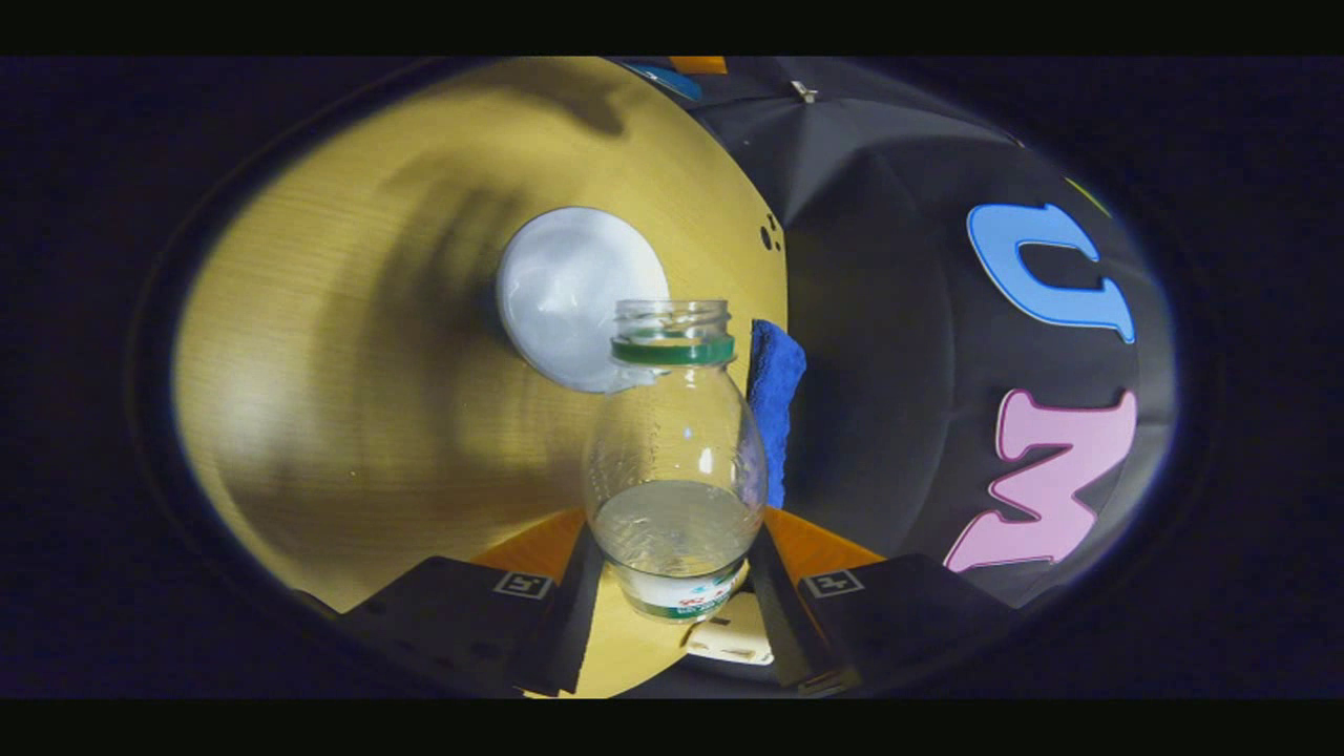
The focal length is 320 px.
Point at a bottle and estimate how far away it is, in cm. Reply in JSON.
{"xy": [674, 455], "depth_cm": 9.0}
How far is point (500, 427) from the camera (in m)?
0.127
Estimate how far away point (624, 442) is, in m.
0.093
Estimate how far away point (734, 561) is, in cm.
10.3
